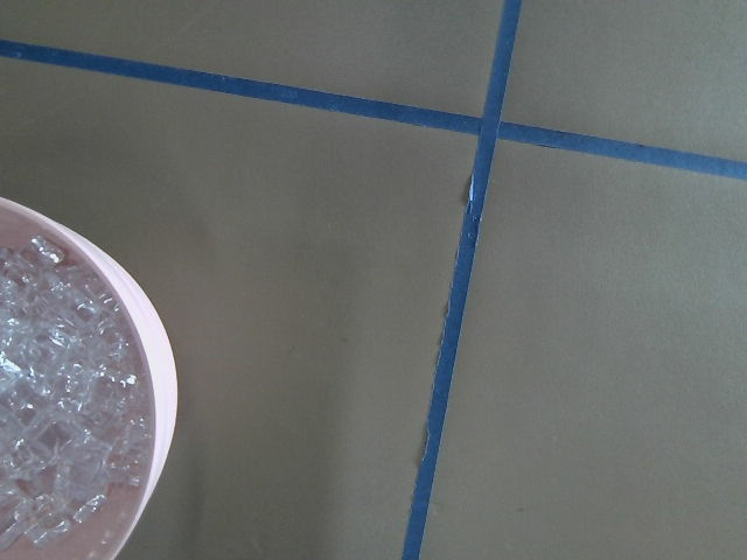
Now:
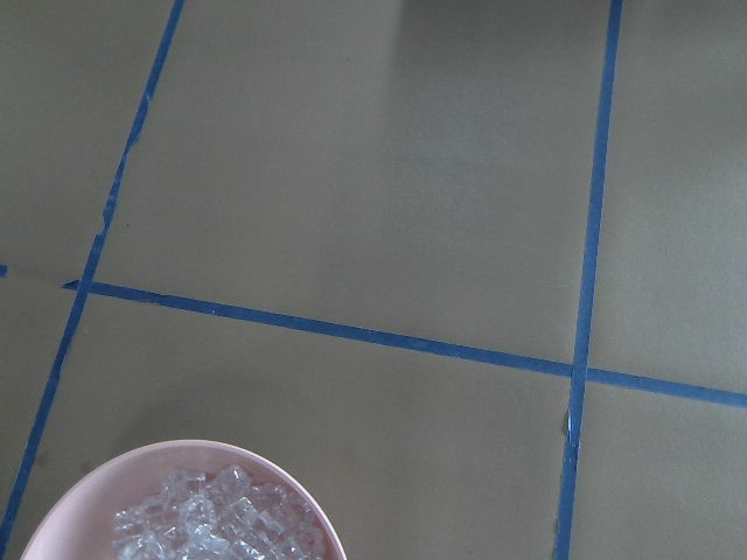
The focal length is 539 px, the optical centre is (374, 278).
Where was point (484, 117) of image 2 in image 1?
out of view
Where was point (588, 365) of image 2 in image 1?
[502, 119]
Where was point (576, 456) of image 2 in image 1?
[476, 231]
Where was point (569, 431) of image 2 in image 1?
[470, 200]
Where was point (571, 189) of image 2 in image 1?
out of view
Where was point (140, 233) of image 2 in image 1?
out of view
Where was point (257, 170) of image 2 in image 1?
out of view
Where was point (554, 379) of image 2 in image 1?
[458, 137]
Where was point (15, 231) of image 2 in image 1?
out of view
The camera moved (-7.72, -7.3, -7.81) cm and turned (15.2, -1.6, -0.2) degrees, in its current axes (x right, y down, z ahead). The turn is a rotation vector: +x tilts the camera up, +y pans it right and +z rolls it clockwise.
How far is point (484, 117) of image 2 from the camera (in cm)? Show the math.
In image 1: out of view, so can't triangulate
Depth by eye ≈ 46.4 cm
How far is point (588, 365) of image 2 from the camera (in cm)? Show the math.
In image 1: (502, 119)
Lens distortion: small
Corrected for the turn = (502, 119) rotated by (-15.2, 1.6, 0.2) degrees = (513, 266)
Shift in y = 266 - 365 = -99 px
Pixels from centre = 266 - 278 = -12 px
Depth = (focal length × move down - pixels from centre × move ahead) / shift = (539 × (-7.3) - (-12) × (-7.81)) / (-99) = (-3934.7 - 93.72) / (-99) = -4028.42 / (-99) = 40.7 cm
